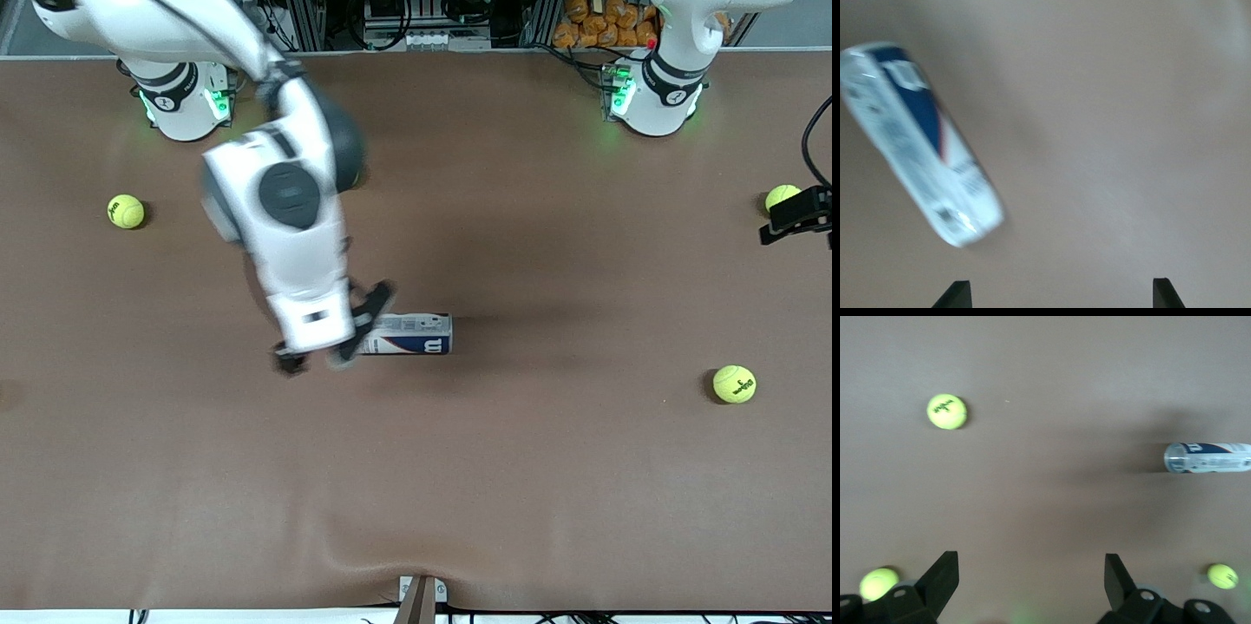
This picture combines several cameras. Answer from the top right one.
- fingertips to the can at pixel (918, 142): left: 5 in; up: 3 in; forward: 5 in
